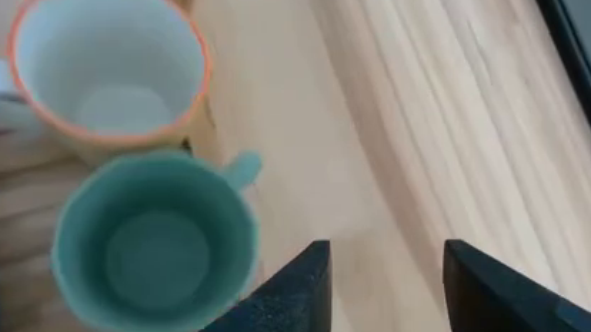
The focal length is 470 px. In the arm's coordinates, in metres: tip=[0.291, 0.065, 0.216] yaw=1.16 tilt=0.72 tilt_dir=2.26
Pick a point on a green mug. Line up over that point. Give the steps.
Green mug: pixel (154, 248)
Where the gripper would land: (239, 290)
Offset right in the image ≈ -0.056 m
Offset up in the image ≈ 0.024 m
Image right, in the arm's axes = (cos(yaw), sin(yaw)) = (cos(1.16), sin(1.16)) = (0.399, 0.917)
Image up, in the arm's axes = (-sin(yaw), cos(yaw)) = (-0.917, 0.399)
Move = offset right × image right + offset up × image up = -0.056 × (0.399, 0.917) + 0.024 × (-0.917, 0.399) = (-0.044, -0.042) m
New position = tip + move = (0.291, 0.065) + (-0.044, -0.042) = (0.247, 0.023) m
Distance to move = √((-0.044)² + (-0.042)²) = 0.061 m
Lined up before moving (within 0.02 m)? 0.061 ≥ 0.02, so no
